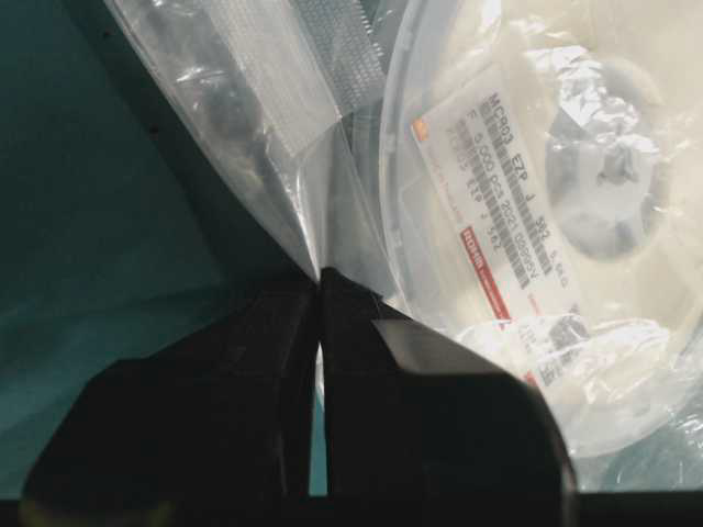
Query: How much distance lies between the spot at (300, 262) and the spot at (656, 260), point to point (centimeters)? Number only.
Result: 11.0
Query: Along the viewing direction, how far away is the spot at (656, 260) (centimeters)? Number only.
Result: 20.2
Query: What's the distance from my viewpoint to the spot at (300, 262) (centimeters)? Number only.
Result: 15.8
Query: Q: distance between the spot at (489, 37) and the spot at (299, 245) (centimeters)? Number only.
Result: 7.0
